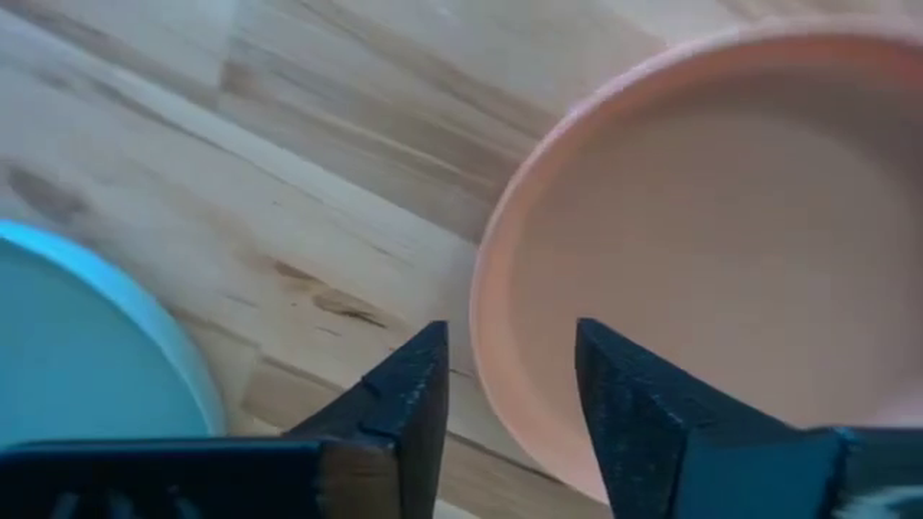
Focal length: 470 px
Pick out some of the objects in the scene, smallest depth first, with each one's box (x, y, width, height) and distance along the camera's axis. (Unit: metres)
- pink bowl: [470, 20, 453, 480], 0.159 m
- blue bowl: [0, 221, 225, 227], 0.219 m

